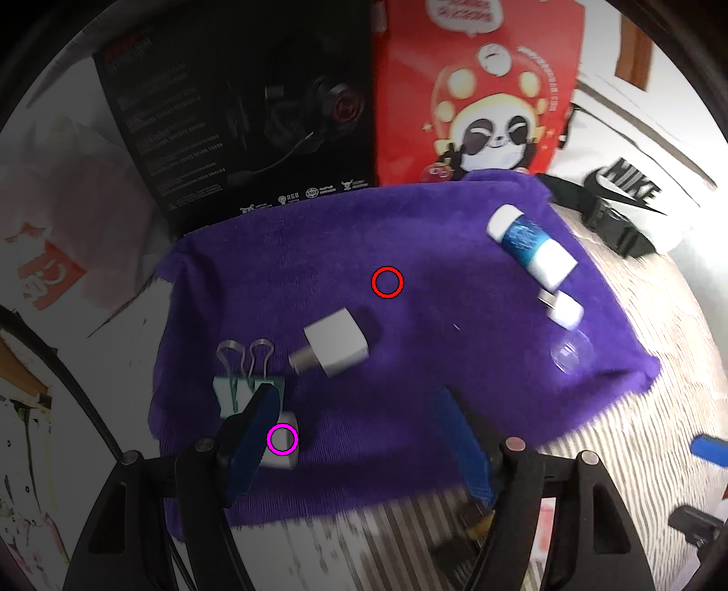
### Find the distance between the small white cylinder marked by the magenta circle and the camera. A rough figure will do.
Estimated at 13 centimetres.

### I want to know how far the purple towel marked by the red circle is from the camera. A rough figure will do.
Somewhere near 20 centimetres.

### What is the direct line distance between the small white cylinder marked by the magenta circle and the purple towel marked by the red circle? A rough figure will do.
Somewhere around 13 centimetres.

